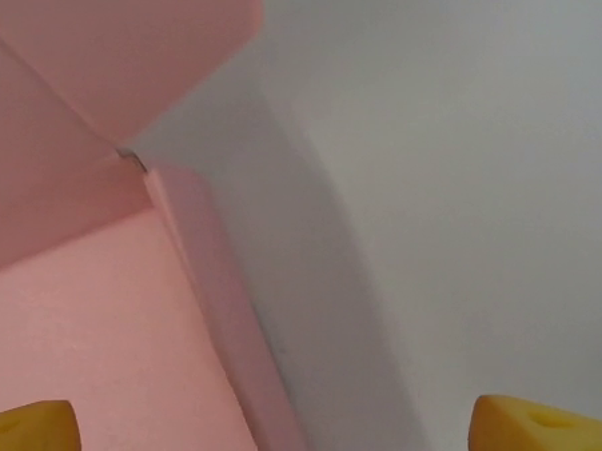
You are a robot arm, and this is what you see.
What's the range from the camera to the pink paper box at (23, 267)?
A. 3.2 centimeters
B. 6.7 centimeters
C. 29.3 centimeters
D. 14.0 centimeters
D
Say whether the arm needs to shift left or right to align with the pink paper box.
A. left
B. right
A
